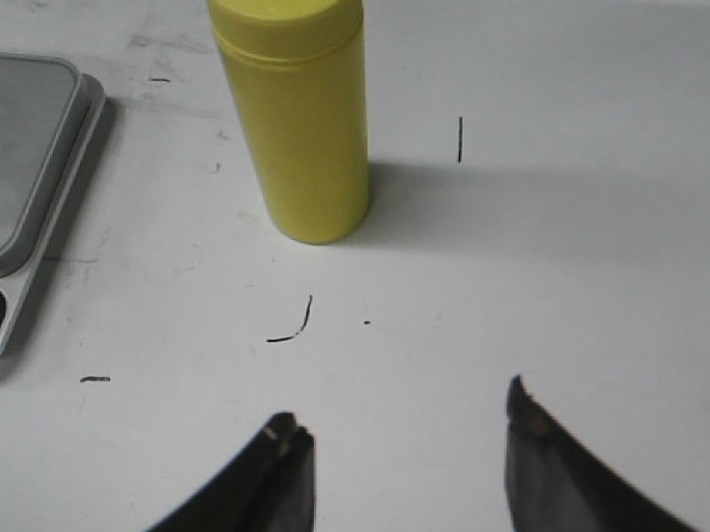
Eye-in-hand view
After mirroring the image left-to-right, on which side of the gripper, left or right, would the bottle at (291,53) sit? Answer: right
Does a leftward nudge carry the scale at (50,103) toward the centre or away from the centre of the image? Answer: away from the centre
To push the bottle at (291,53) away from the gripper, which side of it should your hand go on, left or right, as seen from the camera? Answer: right
